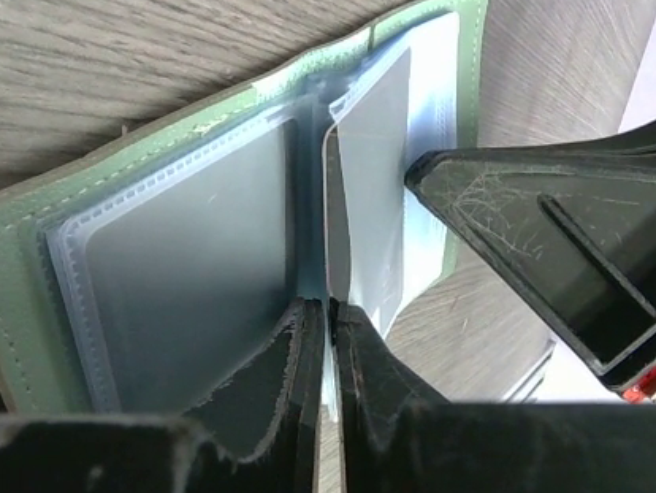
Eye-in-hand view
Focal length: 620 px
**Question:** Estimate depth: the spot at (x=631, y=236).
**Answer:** ~0.177 m

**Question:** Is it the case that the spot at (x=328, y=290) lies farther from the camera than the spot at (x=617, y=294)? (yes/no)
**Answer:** no

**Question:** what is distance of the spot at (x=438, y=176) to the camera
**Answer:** ~0.168 m

